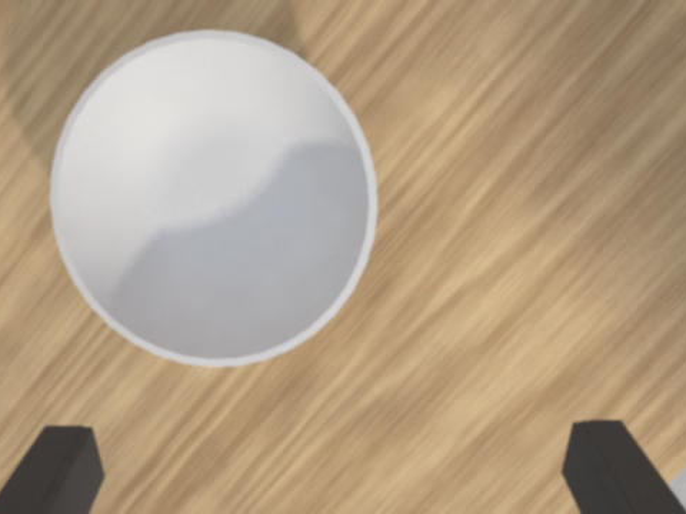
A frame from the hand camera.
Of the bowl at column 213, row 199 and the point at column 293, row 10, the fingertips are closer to the bowl at column 213, row 199.
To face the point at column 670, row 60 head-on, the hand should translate 0.130 m to the right and 0.052 m up.
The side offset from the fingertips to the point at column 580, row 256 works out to 0.101 m to the right.
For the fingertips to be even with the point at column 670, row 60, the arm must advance 0.147 m.
